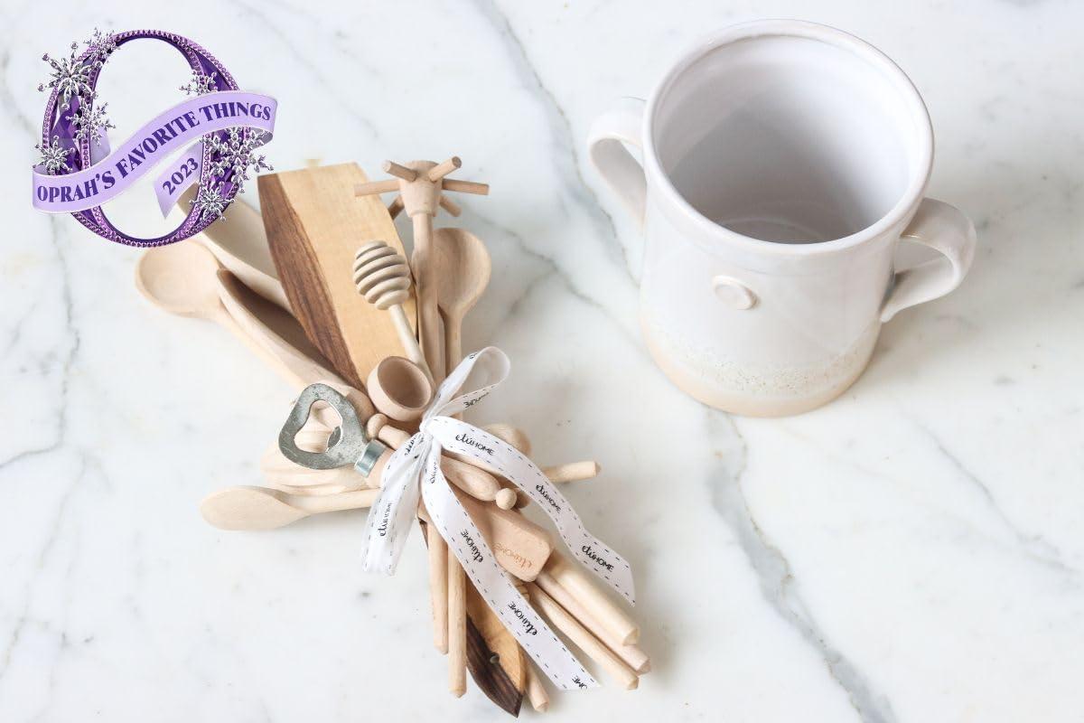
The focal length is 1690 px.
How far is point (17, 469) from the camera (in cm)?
84.6
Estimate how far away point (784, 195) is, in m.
0.84
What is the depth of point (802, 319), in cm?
74.4
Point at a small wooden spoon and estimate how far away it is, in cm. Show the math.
Pixel: (273, 506)
Endpoints: (200, 511), (375, 500)
Span in pixels = √((375 − 200)² + (511 − 500)²) = 175 px
True span ≈ 8.2 cm
Depth = focal length × true span ÷ span in pixels = 1690 × 8.2 ÷ 175 = 79.2 cm
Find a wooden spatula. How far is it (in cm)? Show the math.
Pixel: (327, 261)
Endpoints: (303, 170), (359, 387)
Span in pixels = √((359 − 303)² + (387 − 170)²) = 224 px
True span ≈ 11.0 cm
Depth = focal length × true span ÷ span in pixels = 1690 × 11.0 ÷ 224 = 83.0 cm
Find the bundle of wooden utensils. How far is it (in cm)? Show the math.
Pixel: (388, 382)
Endpoints: (262, 179), (627, 686)
Span in pixels = √((627 − 262)² + (686 − 179)²) = 625 px
True span ≈ 29.9 cm
Depth = focal length × true span ÷ span in pixels = 1690 × 29.9 ÷ 625 = 80.8 cm
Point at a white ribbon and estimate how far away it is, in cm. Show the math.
Pixel: (461, 526)
Endpoints: (422, 418), (594, 685)
Span in pixels = √((594 − 422)² + (685 − 418)²) = 318 px
True span ≈ 14.3 cm
Depth = focal length × true span ÷ span in pixels = 1690 × 14.3 ÷ 318 = 76.0 cm
